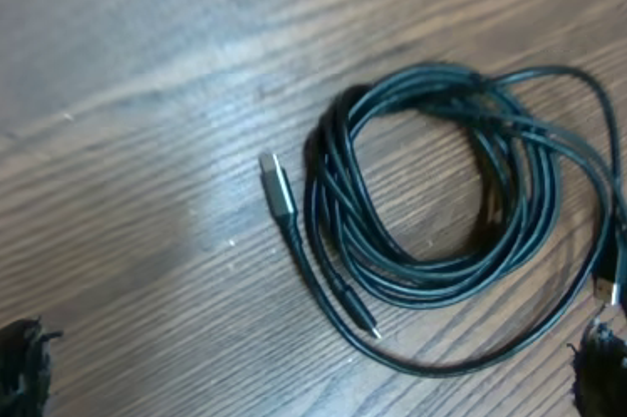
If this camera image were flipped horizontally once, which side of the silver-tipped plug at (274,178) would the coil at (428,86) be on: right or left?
Left
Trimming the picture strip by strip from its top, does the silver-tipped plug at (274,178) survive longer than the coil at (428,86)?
Yes
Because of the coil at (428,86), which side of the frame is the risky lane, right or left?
Right
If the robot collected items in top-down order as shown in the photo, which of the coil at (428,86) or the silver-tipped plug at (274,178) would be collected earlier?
The coil
